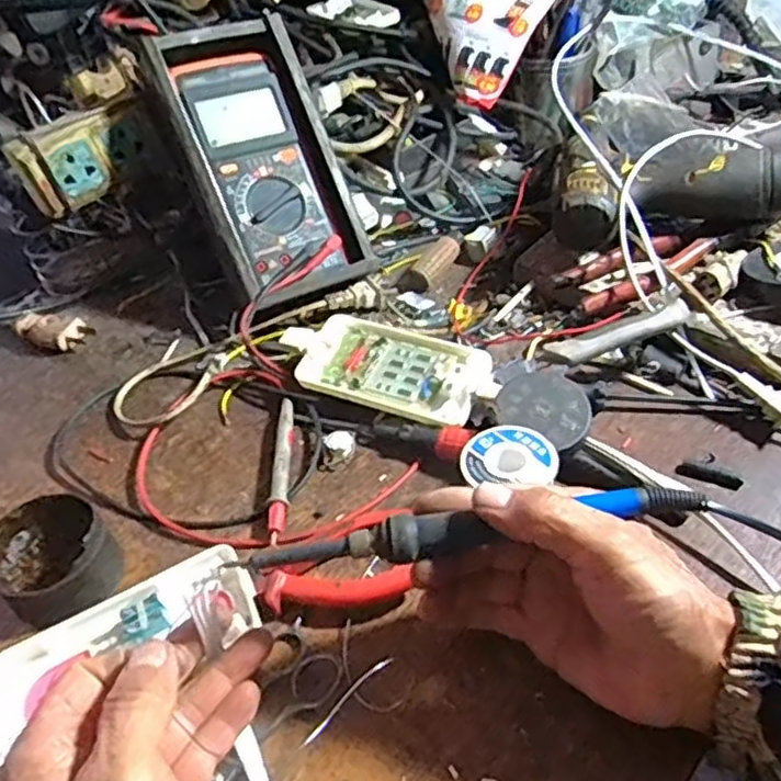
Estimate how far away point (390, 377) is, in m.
0.49
